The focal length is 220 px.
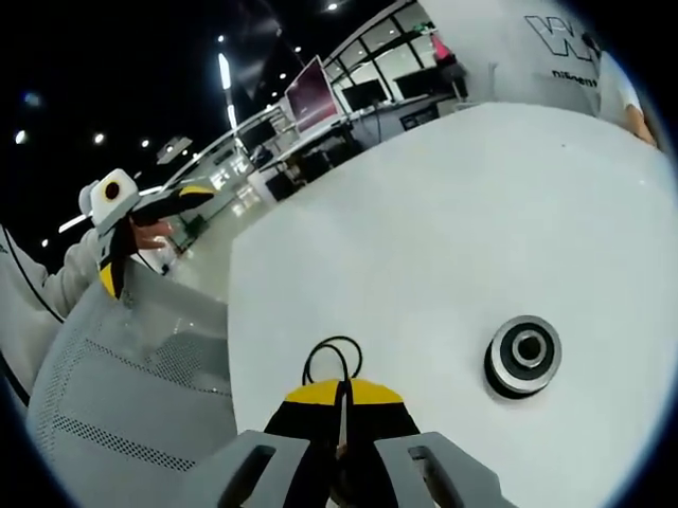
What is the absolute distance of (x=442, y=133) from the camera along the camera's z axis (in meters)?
0.442

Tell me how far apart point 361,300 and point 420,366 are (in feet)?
0.251

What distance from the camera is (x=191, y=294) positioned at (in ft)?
0.873

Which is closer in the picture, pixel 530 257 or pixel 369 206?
pixel 530 257

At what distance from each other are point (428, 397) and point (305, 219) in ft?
1.080

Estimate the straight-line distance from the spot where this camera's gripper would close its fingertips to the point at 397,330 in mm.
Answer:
44

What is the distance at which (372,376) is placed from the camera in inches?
5.05

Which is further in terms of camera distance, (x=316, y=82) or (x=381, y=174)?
(x=316, y=82)

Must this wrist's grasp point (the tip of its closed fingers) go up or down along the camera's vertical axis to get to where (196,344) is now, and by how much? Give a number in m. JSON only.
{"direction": "down", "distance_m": 0.033}

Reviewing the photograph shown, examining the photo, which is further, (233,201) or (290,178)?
(233,201)

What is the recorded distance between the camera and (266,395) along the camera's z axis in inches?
5.86

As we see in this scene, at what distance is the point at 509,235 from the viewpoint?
15.1 cm

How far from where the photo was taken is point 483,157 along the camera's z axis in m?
0.270

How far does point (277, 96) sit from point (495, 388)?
5.532m

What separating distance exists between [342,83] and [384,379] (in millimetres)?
4975

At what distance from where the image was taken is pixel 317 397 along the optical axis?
0.084m

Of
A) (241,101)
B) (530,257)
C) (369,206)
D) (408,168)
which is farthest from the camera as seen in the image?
(241,101)

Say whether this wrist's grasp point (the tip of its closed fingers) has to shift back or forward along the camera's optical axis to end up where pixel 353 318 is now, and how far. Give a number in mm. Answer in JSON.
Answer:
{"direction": "forward", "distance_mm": 45}

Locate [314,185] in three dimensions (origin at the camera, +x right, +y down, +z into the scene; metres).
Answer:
(-0.068, -0.206, 0.525)

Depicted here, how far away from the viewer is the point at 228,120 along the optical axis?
11.365 feet

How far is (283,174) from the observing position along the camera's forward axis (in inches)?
135.73

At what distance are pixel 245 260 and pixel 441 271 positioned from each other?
0.323m

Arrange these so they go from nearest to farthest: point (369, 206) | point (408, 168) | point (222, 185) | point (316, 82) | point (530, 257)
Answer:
point (530, 257) → point (369, 206) → point (408, 168) → point (316, 82) → point (222, 185)

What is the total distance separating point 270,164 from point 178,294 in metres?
0.492

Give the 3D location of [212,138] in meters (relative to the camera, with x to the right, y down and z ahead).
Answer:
(-2.788, -2.836, 3.648)

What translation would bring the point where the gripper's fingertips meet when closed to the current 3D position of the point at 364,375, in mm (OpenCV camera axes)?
(11, 6, 6)

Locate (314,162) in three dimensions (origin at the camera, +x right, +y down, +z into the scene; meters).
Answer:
(-0.426, -1.660, 3.192)
